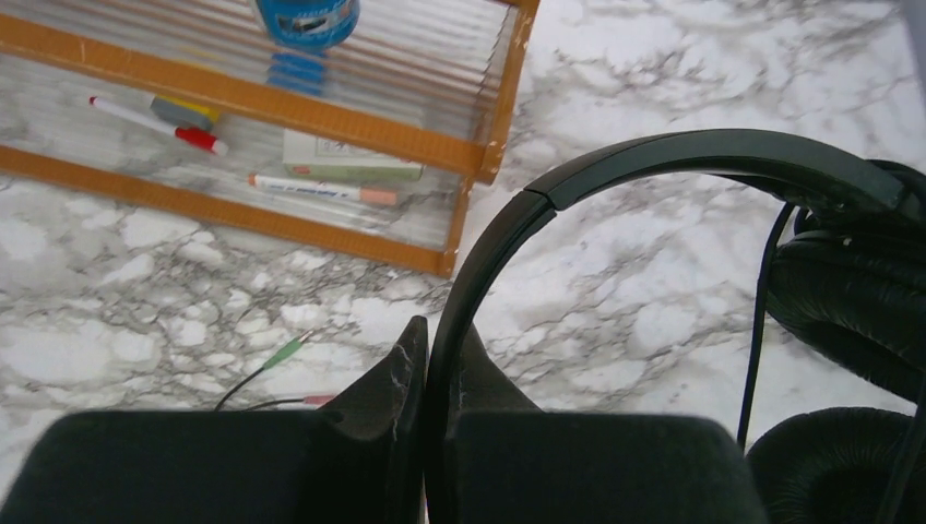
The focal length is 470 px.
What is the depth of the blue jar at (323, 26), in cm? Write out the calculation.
Actual size ≈ 5.1 cm
Opposite edges: (264, 26), (355, 26)
Apparent size = 355 − 264 = 91 px
Depth = focal length × actual size / apparent size = 470 × 5.1 / 91 = 26.3 cm
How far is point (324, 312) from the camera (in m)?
0.410
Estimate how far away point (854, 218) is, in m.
0.110
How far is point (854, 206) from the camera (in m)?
0.107
